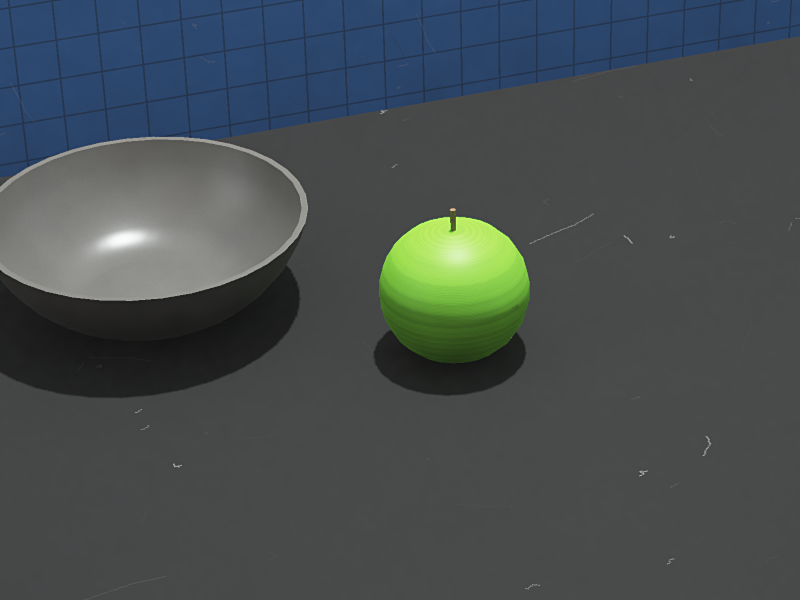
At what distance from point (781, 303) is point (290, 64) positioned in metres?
0.475

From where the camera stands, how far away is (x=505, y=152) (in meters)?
1.295

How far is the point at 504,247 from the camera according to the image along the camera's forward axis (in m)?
1.106

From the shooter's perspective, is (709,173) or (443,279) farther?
(709,173)

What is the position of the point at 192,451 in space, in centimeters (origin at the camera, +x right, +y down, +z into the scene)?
(-8.8, 6.4, 107.5)

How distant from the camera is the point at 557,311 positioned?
45.77 inches

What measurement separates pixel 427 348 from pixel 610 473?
0.345ft

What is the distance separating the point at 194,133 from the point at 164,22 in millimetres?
78

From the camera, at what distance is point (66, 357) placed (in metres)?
1.141

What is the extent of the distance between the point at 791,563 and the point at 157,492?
10.31 inches

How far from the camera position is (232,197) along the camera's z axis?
1.211m

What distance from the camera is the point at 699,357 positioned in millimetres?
1126

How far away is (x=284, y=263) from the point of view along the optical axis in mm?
1136

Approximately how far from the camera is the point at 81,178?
3.981 ft

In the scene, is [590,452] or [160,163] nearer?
[590,452]

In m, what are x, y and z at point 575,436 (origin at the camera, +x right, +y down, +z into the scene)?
(0.075, 0.058, 1.076)

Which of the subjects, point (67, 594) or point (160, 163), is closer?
point (67, 594)

